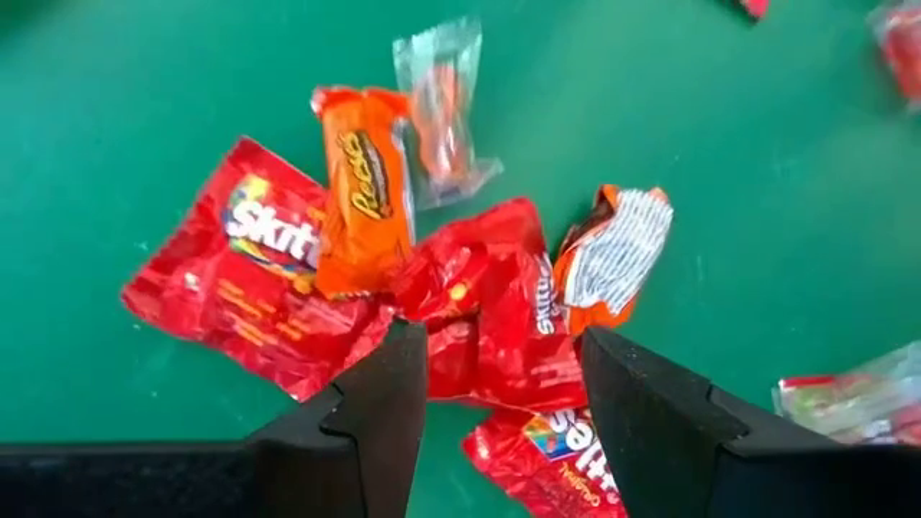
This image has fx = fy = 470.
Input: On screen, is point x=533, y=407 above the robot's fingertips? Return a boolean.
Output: False.
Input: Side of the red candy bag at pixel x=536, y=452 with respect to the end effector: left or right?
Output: Right.
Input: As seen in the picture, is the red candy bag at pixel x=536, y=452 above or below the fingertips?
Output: Below.
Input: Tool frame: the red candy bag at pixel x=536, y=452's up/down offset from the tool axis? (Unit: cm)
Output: 7.0 cm down.
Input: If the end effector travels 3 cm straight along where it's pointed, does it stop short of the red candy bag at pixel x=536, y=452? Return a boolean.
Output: True
